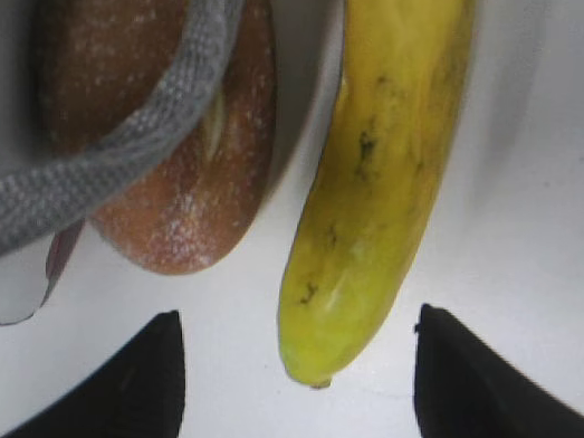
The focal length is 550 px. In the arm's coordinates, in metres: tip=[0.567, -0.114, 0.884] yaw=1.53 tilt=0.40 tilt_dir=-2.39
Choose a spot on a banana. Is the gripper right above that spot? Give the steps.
Banana: at (408, 32)
Where the gripper would land: (346, 286)
Error right in the picture ~ 0.018 m
Error up in the picture ~ 0.075 m
Picture right, in the arm's axes = (cos(yaw), sin(yaw)) = (cos(1.53), sin(1.53)) = (0.041, 0.999)
Picture up, in the arm's axes = (-sin(yaw), cos(yaw)) = (-0.999, 0.041)
Move = error right * picture right + error up * picture up = 0.018 * (0.041, 0.999) + 0.075 * (-0.999, 0.041) = (-0.074, 0.021) m
New position = tip + move = (0.567, -0.114) + (-0.074, 0.021) = (0.493, -0.093) m
Distance to move = sqrt((-0.074)**2 + 0.021**2) = 0.077 m
Lined up (within 0.02 m)? 0.077 >= 0.02, so no
